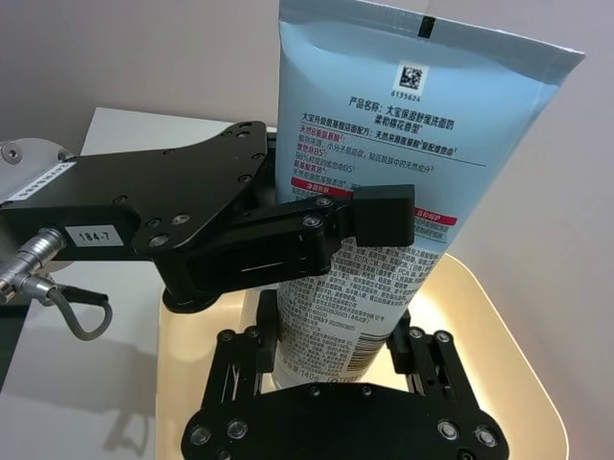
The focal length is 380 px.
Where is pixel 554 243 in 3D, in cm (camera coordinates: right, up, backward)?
(25.1, -1.4, -38.1)

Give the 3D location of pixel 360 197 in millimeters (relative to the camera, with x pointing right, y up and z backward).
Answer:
(15, 9, -108)

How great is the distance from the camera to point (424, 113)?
0.317 feet

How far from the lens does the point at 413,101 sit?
0.096 m

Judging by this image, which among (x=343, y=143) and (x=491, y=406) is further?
(x=491, y=406)

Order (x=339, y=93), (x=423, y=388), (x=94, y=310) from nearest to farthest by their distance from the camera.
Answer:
(x=339, y=93) < (x=423, y=388) < (x=94, y=310)

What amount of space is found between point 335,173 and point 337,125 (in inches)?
0.62

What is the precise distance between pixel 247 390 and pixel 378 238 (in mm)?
68

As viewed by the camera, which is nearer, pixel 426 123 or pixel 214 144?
pixel 426 123

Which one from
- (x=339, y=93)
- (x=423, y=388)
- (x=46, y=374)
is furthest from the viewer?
(x=46, y=374)

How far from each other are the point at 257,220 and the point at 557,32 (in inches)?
16.71

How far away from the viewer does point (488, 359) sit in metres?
0.415

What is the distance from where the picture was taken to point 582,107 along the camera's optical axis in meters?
0.357

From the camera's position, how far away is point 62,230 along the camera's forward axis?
12.6 centimetres

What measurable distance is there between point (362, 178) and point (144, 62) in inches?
23.82

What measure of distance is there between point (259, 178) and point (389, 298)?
6.3cm

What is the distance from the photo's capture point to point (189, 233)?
0.097 metres

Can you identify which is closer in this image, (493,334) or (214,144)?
(214,144)

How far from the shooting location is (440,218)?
11.6 cm

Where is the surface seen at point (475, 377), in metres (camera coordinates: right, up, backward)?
(0.190, -0.168, -0.426)

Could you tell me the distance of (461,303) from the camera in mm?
453

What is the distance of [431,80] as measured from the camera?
9.2 centimetres

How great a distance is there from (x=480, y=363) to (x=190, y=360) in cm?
31.7
